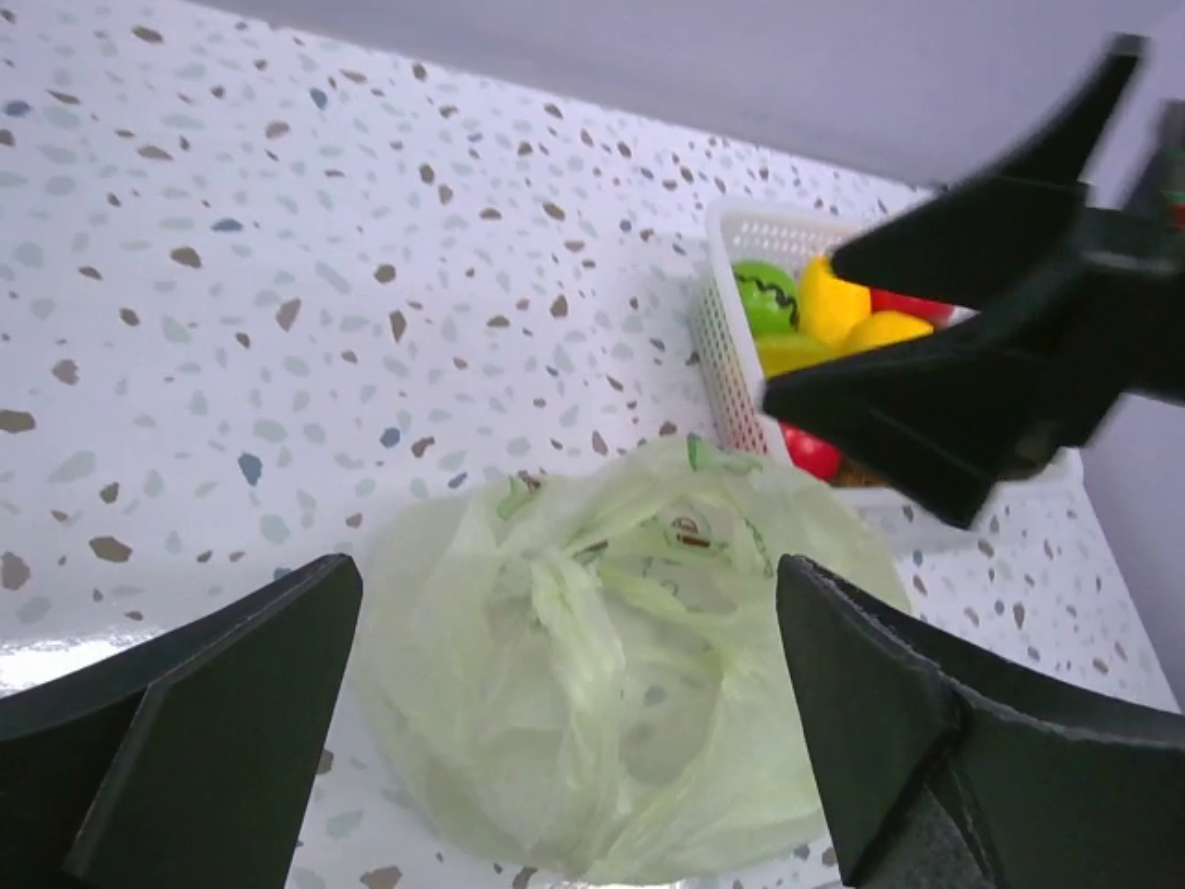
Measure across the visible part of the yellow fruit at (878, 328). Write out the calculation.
Real size ≈ 5.5 cm
Edges: (847, 337), (920, 318)
Size in pixels = √((920 - 847)² + (337 - 318)²) = 75 px
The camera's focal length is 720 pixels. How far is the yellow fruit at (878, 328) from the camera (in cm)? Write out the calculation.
Distance = focal length × real size / size in pixels = 720 × 5.5 / 75 = 52.8 cm
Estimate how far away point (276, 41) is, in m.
0.588
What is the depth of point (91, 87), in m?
0.502
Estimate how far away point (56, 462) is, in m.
0.400
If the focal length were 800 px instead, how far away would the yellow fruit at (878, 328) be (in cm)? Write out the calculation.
Distance = focal length × real size / size in pixels = 800 × 5.5 / 75 = 58.7 cm
